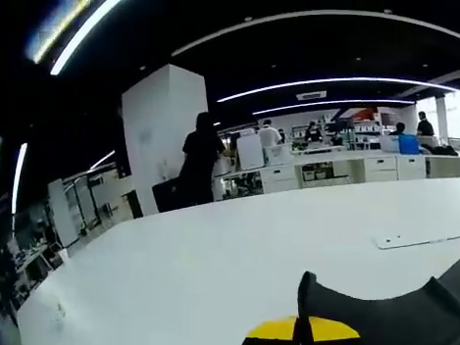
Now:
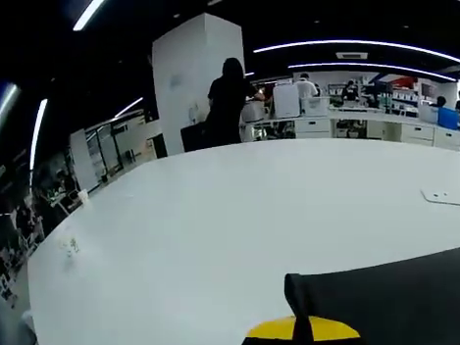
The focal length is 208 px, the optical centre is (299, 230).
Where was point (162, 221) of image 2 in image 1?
[136, 292]
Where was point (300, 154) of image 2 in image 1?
[260, 213]
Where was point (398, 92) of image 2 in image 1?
[360, 125]
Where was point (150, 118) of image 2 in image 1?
[123, 173]
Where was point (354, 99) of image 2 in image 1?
[318, 139]
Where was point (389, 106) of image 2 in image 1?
[353, 141]
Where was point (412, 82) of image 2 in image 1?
[372, 113]
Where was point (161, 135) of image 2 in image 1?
[134, 192]
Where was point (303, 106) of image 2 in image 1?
[267, 155]
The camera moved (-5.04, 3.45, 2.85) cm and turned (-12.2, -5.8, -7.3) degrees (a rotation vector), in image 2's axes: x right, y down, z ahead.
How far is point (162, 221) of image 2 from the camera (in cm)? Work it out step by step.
Match in image 1: (136, 292)
Lens distortion: too large to triangulate
Depth ≈ 39.6 cm
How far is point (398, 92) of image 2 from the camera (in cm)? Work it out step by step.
Match in image 1: (360, 125)
Lens distortion: too large to triangulate
Depth ≈ 437.4 cm
